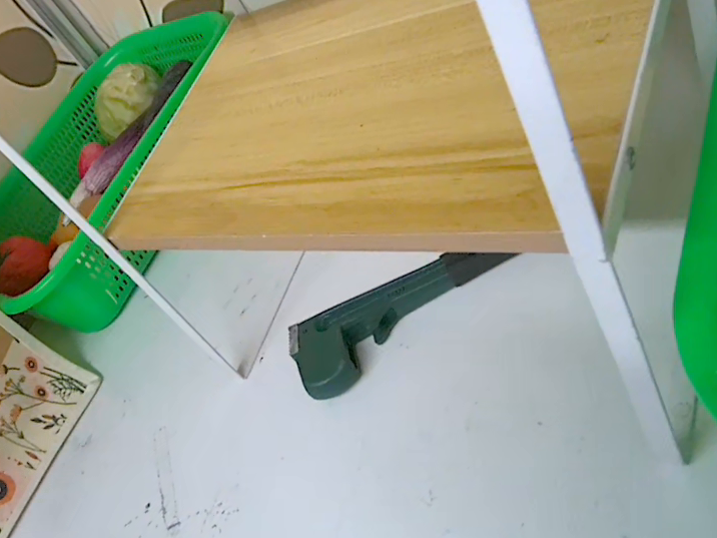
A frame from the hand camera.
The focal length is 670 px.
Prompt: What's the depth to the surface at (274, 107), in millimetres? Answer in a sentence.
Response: The surface at (274, 107) lies at roughly 385 millimetres from the camera.

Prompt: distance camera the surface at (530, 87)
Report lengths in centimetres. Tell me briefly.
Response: The depth of the surface at (530, 87) is 19.0 centimetres.

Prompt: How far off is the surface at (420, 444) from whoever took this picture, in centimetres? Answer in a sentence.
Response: In this image, the depth of the surface at (420, 444) is roughly 41.0 centimetres.

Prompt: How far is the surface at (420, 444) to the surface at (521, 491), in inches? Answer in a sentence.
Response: The segment joining the surface at (420, 444) and the surface at (521, 491) has a length of 2.5 inches.

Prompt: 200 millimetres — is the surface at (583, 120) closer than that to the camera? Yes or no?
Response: no

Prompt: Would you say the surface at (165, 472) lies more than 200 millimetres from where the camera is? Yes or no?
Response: yes

